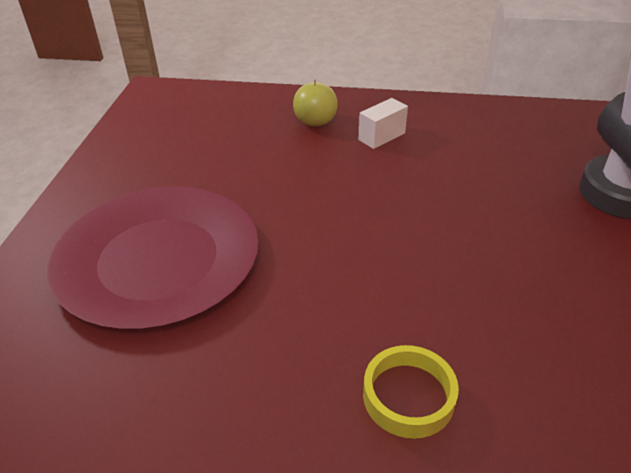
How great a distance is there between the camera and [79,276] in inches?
27.62

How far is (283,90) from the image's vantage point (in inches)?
41.97

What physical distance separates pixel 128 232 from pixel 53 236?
99mm

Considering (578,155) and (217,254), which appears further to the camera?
(578,155)

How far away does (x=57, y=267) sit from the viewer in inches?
27.73

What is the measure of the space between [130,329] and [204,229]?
176 mm

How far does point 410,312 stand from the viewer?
666 millimetres

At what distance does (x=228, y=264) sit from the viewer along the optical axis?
71.3 centimetres

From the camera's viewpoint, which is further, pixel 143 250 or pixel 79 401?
pixel 143 250

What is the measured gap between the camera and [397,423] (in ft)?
1.766

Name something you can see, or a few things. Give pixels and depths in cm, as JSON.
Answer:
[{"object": "block", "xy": [382, 122], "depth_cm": 90.0}, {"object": "plate", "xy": [152, 257], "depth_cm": 73.4}]

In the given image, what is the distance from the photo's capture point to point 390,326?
2.136 ft

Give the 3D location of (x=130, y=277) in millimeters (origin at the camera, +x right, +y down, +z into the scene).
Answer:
(-224, 50, 708)

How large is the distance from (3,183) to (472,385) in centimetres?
225.3

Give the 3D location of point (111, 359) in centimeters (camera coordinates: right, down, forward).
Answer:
(-21.8, 13.2, 62.2)

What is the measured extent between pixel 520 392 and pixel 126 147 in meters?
0.683

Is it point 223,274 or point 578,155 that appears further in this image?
point 578,155

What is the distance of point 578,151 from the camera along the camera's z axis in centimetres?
90.6
